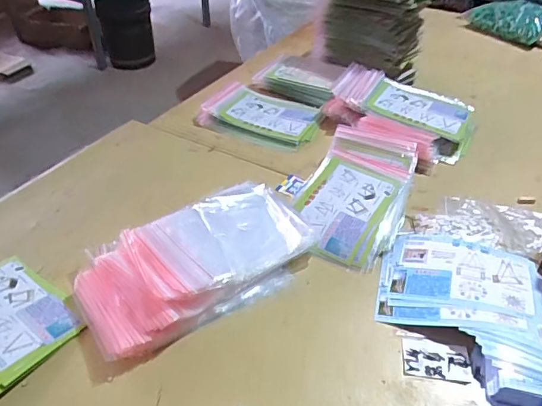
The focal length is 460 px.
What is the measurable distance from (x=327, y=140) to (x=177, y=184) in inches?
13.33

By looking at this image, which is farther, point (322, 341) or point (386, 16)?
point (386, 16)

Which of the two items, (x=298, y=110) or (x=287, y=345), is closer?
(x=287, y=345)

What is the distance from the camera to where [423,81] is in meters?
1.152

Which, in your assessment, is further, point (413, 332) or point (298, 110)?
point (298, 110)

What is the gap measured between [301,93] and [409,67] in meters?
0.282

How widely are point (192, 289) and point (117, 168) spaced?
42.4 centimetres

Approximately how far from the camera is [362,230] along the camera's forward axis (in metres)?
0.756

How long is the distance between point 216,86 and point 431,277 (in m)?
0.735

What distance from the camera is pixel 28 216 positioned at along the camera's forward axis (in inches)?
33.17

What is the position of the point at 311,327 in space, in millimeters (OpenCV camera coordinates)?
(56, 174, 638)

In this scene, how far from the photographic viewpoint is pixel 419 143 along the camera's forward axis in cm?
89.3

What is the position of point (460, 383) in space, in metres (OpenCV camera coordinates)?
(0.236, 0.225, 0.572)

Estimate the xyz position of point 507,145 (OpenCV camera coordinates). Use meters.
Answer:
(0.496, -0.121, 0.960)

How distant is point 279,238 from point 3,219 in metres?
0.510

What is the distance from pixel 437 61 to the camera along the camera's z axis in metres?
1.178

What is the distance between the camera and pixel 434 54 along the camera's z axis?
1.173 meters

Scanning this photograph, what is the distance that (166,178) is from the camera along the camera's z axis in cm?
92.5

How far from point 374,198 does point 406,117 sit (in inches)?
10.98

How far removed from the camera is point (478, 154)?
0.935 meters

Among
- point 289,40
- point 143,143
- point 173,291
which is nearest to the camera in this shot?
point 173,291

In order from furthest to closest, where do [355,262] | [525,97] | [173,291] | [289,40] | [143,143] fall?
[289,40] → [525,97] → [143,143] → [355,262] → [173,291]

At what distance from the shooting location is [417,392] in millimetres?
565
